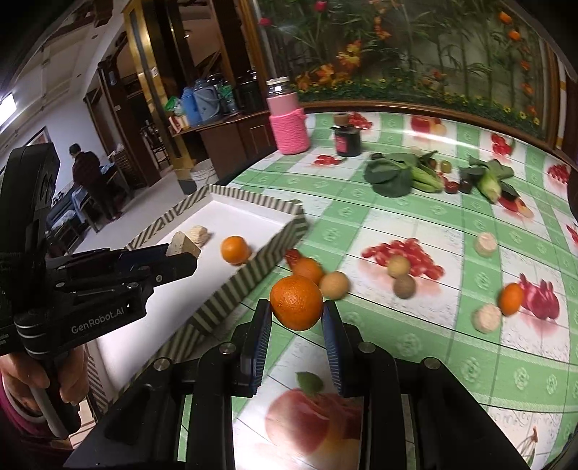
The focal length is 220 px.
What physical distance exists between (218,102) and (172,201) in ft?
4.748

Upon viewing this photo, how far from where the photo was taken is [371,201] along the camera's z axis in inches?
12.03

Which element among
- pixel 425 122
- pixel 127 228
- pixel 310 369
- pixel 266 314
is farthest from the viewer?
pixel 127 228

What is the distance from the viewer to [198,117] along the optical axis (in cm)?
138.4

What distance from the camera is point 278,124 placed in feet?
1.434

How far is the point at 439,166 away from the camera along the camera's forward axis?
1.120 ft

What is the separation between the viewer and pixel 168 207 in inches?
87.21

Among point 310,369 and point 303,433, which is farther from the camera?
point 310,369

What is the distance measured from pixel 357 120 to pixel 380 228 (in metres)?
0.389

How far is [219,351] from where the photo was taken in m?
0.073

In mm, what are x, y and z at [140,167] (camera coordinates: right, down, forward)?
(-2548, -1331, 2841)

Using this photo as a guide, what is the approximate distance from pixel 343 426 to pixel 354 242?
197 mm

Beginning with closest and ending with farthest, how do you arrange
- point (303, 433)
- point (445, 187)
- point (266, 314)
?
point (266, 314) < point (303, 433) < point (445, 187)

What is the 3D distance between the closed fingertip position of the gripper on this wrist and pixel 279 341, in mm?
76

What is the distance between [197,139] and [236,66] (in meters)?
0.870

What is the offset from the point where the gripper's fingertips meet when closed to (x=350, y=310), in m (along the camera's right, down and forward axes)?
(0.051, 0.021, 0.069)

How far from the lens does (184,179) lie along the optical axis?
2.141m

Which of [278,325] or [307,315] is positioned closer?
[307,315]

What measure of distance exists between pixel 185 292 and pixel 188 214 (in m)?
0.175

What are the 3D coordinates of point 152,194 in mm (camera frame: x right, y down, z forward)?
(-2090, -800, 2726)

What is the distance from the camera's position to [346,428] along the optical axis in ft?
0.400

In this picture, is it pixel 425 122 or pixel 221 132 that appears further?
pixel 221 132

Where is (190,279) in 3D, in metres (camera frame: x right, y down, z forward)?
(-0.135, 0.040, 0.262)

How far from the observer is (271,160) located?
48.8 cm

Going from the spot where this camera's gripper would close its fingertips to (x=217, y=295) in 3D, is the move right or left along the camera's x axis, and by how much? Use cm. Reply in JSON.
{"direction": "left", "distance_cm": 7.2}

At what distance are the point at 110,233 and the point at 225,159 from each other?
216.6cm

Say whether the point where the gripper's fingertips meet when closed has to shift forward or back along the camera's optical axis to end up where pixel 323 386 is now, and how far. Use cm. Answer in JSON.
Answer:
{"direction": "forward", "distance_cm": 2.2}
